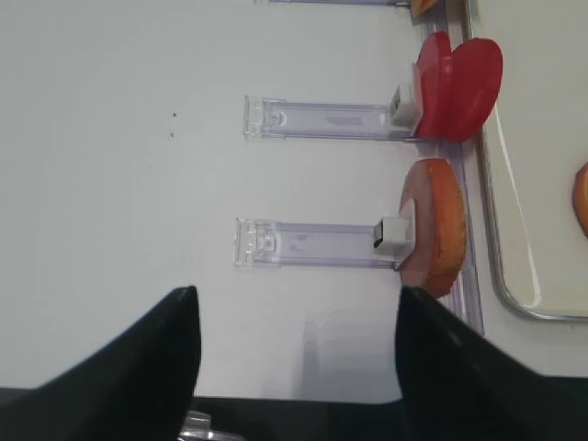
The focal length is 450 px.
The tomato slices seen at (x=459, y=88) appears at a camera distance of 0.343 m.
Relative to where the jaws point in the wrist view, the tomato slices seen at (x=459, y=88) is 0.023 m up.
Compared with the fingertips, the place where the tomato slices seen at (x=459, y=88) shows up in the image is higher.
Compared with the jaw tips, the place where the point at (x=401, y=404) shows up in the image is lower.
